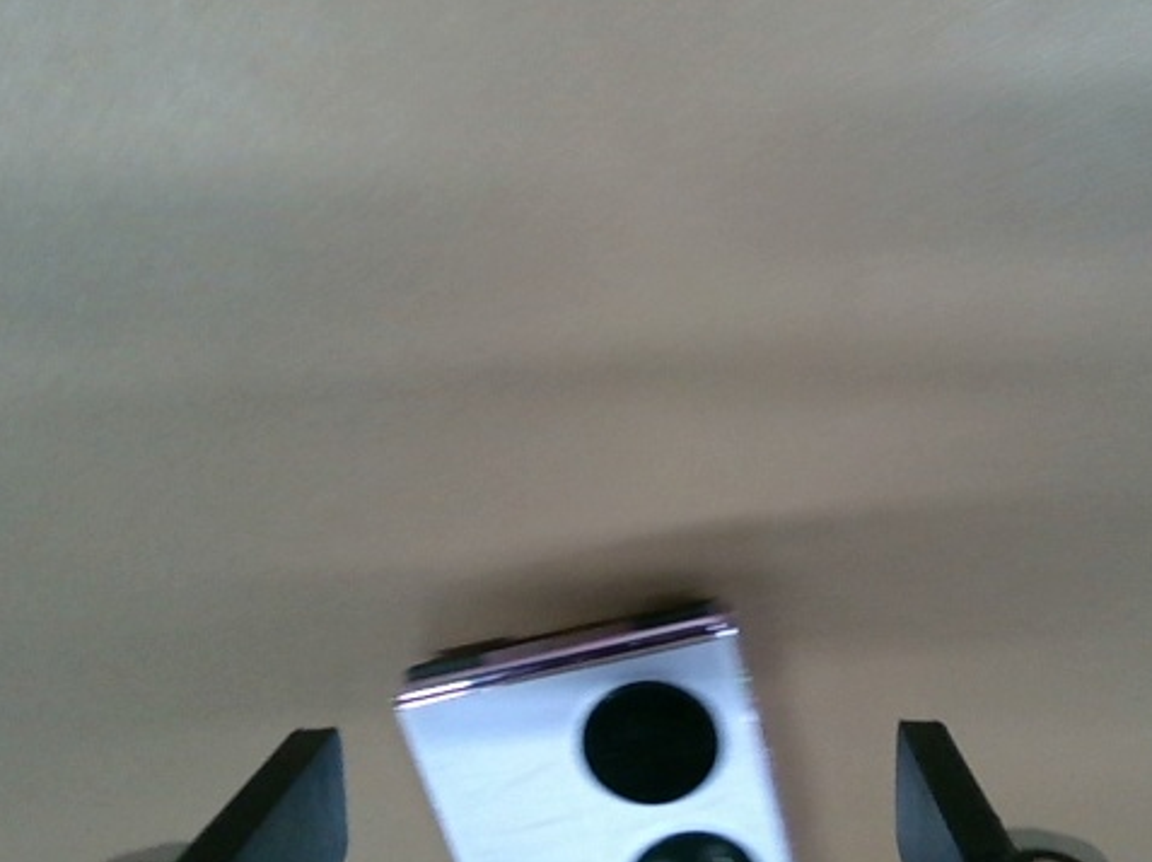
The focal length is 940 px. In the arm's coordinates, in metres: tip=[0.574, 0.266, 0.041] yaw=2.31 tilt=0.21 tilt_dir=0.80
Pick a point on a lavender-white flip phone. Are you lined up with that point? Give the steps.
Lavender-white flip phone: pixel (607, 781)
Going straight down, the gripper lands at: (633, 622)
Offset right in the picture: about -0.007 m
Offset up in the picture: about -0.036 m
Picture right, in the arm's axes = (cos(yaw), sin(yaw)) = (cos(2.31), sin(2.31)) = (-0.674, 0.739)
Picture up, in the arm's axes = (-sin(yaw), cos(yaw)) = (-0.739, -0.674)
Move = offset right * picture right + offset up * picture up = -0.007 * (-0.674, 0.739) + (-0.036) * (-0.739, -0.674) = (0.031, 0.019) m
Target = tip + move = (0.574, 0.266) + (0.031, 0.019) = (0.605, 0.285) m
Length of the move = sqrt(0.031^2 + 0.019^2) = 0.036 m
Lined up (within 0.02 m)? 0.036 >= 0.02, so no
